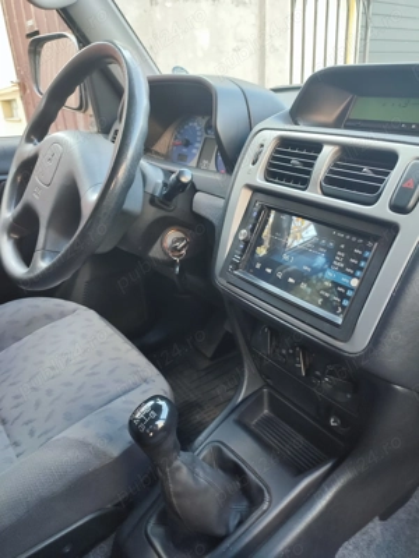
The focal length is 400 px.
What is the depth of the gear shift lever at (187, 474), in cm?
48.6
